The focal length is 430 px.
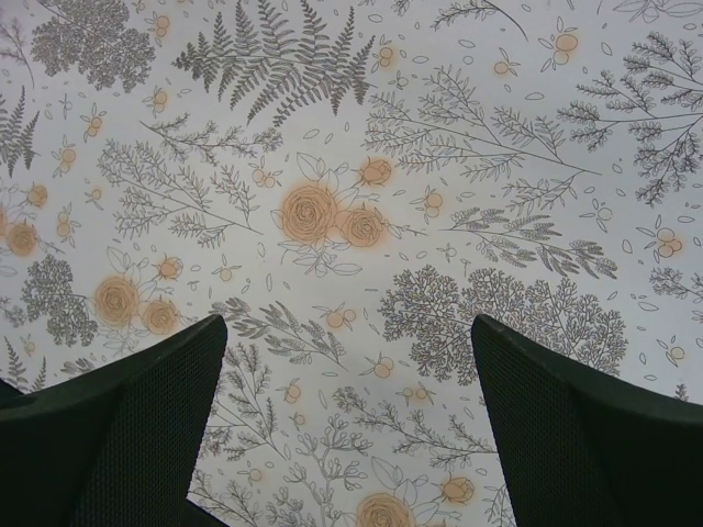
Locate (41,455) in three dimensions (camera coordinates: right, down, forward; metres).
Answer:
(-0.045, 0.027, 0.062)

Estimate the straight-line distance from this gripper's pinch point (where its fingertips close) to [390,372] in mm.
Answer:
158

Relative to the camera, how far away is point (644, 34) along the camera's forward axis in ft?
0.875

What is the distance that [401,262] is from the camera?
0.295 m

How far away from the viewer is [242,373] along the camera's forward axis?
0.317 meters

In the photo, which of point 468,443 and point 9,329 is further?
point 9,329

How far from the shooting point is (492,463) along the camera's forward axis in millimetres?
281

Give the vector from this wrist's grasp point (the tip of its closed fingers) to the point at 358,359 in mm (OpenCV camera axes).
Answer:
(6, 44, 151)

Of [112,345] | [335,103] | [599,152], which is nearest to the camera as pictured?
[599,152]

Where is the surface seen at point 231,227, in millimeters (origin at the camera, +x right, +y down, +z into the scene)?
(-90, -30, 321)

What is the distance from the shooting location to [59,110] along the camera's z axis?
1.163 feet

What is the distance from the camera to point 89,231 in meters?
0.346

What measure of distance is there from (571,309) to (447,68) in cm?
17.9

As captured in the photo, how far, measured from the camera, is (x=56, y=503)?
67 millimetres

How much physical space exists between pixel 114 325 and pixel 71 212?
101mm

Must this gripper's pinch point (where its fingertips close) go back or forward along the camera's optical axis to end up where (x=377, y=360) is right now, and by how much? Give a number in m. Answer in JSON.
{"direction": "forward", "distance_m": 0.148}

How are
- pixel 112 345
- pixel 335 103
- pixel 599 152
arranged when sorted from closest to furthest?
pixel 599 152 < pixel 335 103 < pixel 112 345

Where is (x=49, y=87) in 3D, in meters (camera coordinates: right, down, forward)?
(-0.253, -0.152, 0.357)

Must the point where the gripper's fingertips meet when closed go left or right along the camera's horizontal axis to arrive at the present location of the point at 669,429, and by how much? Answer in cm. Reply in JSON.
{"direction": "right", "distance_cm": 4.3}

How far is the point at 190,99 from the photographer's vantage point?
330 mm

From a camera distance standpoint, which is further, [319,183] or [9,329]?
[9,329]

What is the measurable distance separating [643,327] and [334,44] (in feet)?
0.915

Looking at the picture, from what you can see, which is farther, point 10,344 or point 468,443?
point 10,344

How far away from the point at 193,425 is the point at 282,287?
19.6 cm

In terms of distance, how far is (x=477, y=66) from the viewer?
0.941ft

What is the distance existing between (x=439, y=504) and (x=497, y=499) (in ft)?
0.123

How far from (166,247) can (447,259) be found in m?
0.212
